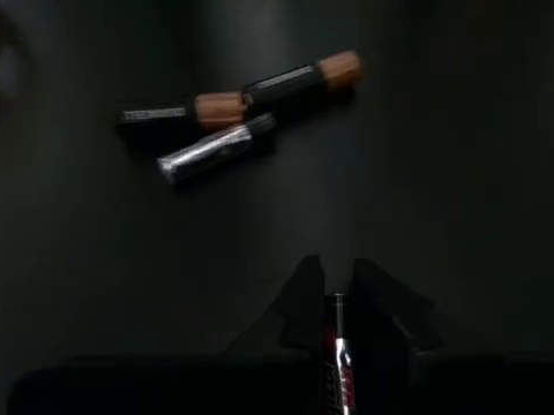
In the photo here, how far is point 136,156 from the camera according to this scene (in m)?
0.14

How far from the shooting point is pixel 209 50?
0.592 feet

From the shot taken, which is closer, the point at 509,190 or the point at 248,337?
the point at 248,337

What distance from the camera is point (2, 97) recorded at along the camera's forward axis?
6.70 inches

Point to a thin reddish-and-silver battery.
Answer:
[331,345]

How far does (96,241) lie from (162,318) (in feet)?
0.12

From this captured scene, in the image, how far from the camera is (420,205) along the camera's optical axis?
0.12 metres

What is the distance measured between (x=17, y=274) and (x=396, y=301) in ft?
0.38

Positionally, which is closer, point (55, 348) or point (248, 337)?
point (248, 337)

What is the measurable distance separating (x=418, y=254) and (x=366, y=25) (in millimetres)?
127

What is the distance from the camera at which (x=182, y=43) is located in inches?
7.27

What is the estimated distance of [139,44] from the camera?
0.613ft

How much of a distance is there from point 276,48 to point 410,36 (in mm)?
66

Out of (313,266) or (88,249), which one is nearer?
(313,266)

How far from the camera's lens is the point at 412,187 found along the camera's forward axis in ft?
0.42

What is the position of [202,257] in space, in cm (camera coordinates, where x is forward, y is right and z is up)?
(11.9, -2.3, -1.6)

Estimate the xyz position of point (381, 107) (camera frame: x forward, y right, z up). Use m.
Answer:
(0.151, 0.043, 0.041)

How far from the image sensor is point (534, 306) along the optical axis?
0.10 metres
